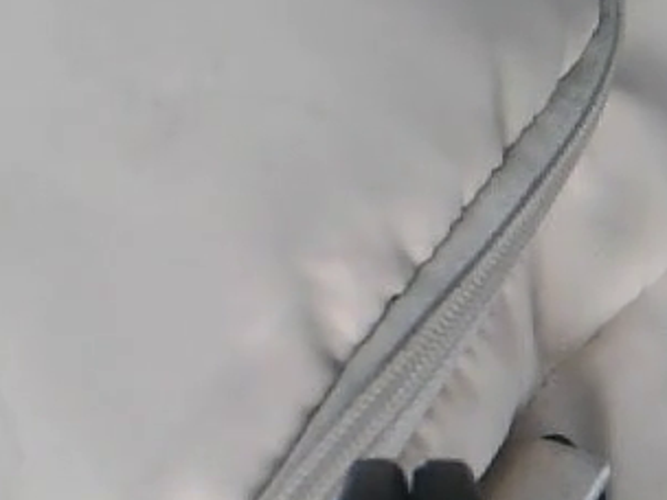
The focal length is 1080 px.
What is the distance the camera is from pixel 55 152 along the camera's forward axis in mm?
270

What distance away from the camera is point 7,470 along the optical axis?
0.835 ft

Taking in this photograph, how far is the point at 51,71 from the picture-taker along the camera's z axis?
0.274 metres

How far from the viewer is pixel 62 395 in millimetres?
259

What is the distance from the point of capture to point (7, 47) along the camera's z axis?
274mm

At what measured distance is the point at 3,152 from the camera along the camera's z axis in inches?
10.53

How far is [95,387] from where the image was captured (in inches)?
10.24

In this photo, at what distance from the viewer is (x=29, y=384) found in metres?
0.258
